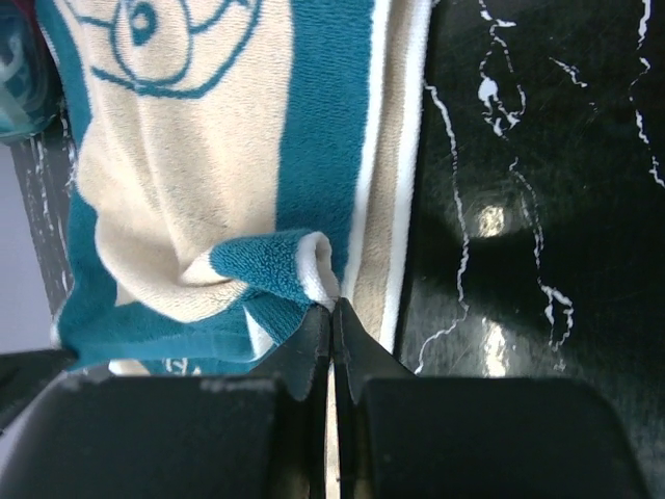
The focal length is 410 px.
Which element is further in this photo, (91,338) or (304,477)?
(91,338)

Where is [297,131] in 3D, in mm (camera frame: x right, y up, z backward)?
(-17, 53, -177)

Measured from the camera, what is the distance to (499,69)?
0.127 m

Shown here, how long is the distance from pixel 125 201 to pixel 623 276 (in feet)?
0.992

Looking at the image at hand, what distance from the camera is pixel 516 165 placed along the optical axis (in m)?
0.130

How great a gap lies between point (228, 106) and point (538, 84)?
0.475 ft

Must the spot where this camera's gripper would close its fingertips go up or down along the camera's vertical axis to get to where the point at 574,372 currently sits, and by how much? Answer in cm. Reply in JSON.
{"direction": "down", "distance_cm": 1.9}

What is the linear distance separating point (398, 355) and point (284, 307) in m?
0.056

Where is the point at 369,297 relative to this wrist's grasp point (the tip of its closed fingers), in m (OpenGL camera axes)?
(0.016, 0.000, -0.031)

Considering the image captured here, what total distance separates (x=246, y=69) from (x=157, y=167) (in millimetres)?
87

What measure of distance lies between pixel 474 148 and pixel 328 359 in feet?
0.294

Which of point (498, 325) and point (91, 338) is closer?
point (498, 325)

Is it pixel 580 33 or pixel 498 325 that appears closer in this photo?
pixel 580 33

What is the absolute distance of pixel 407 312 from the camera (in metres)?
0.171

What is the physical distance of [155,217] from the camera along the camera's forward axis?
0.273m

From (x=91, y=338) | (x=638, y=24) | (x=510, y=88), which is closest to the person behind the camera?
(x=638, y=24)

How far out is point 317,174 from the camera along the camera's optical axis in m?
0.175

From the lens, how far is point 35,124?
0.374 m

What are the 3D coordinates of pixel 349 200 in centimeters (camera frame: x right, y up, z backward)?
(0.5, 2.2, -16.9)

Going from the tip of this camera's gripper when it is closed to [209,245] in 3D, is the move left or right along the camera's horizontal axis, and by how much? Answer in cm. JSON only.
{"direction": "left", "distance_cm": 7.1}

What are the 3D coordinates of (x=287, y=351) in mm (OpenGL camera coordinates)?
(-11, -22, -93)

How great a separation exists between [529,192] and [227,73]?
15.2 cm

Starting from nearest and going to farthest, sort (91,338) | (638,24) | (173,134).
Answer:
(638,24) < (173,134) < (91,338)

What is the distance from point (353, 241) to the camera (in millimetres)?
173

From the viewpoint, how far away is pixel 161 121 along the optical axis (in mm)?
232

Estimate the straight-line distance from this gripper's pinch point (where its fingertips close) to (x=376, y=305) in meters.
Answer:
0.035

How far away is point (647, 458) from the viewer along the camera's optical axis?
12.3cm
